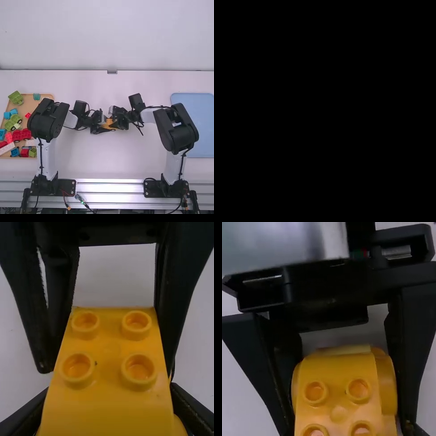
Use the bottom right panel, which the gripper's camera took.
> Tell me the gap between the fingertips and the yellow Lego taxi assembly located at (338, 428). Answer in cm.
1.8 cm
